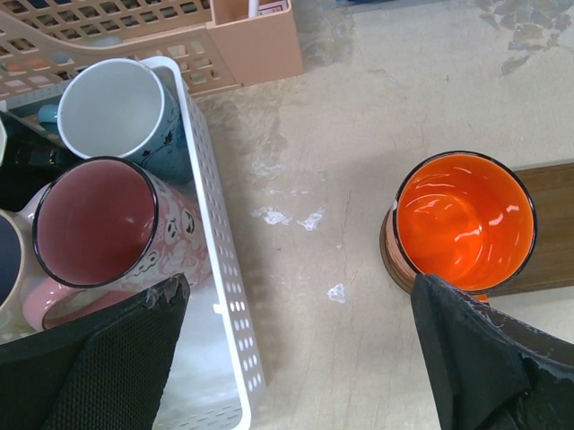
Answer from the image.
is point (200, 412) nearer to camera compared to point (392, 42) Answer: yep
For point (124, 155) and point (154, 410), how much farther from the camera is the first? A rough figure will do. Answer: Estimated 15 cm.
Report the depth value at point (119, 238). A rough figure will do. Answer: Somewhere near 34 cm.
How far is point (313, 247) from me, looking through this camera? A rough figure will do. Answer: Close to 35 cm.
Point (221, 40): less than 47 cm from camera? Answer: yep
